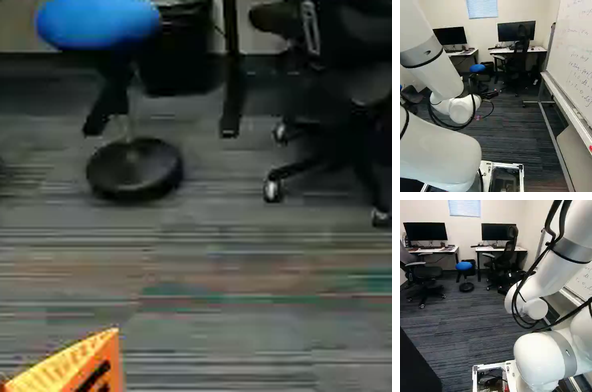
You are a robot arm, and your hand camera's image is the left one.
The z-distance from the camera to the point at (344,268) is 1.31 m.
The z-distance from the camera to the point at (228,67) is 2.13 m.
The z-distance from the camera to the point at (135,206) is 1.66 m.
The z-distance from the camera to the point at (302,7) is 1.20 m.
